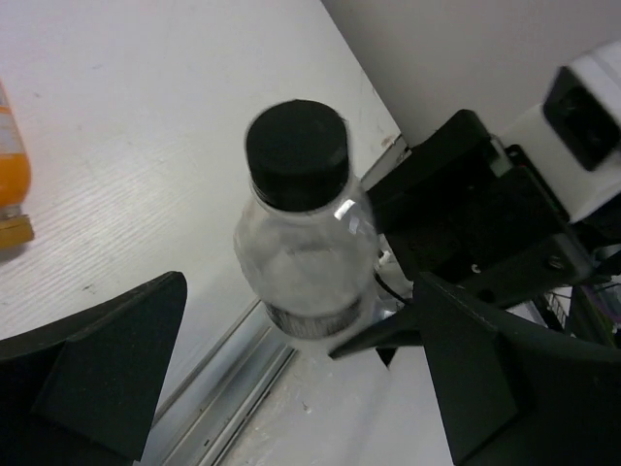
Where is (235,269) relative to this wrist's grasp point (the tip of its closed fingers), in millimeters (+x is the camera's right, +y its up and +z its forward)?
(-76, -16, 249)

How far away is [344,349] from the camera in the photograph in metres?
0.21

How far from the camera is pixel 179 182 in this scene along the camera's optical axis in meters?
0.38

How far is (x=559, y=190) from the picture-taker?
191 mm

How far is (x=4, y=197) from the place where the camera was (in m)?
0.24

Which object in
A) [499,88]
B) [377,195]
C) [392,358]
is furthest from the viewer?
[499,88]

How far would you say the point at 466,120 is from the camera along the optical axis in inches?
7.91

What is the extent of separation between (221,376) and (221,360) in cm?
1.4

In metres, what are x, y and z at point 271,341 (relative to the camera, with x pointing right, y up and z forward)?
(-0.045, -0.111, 0.408)

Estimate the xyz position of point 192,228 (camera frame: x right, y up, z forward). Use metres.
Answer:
(-0.120, 0.010, 0.378)

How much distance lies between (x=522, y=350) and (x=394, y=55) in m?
0.70

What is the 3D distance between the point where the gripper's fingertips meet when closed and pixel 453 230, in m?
0.12

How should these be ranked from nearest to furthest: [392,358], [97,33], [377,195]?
[377,195], [97,33], [392,358]

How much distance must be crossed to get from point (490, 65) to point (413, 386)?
20.16 inches

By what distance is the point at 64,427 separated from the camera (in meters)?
0.08

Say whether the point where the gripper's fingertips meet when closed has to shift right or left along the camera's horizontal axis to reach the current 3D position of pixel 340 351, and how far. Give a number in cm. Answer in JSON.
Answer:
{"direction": "right", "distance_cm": 2.1}

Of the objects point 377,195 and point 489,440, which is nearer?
point 489,440

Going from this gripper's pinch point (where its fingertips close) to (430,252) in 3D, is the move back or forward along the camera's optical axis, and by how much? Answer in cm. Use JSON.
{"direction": "forward", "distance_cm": 8.8}

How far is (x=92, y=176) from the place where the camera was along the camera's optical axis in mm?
328

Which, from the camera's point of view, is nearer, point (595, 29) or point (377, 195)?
point (377, 195)

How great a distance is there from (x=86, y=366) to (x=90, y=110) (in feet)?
1.07

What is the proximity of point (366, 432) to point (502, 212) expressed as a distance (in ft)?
1.21

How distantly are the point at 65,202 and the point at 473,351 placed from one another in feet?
1.08

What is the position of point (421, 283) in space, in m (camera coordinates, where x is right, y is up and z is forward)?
(0.040, -0.017, 0.140)

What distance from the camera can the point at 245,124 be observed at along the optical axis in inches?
17.78

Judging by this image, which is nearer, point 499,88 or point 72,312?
point 72,312

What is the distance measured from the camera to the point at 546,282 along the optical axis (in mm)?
175
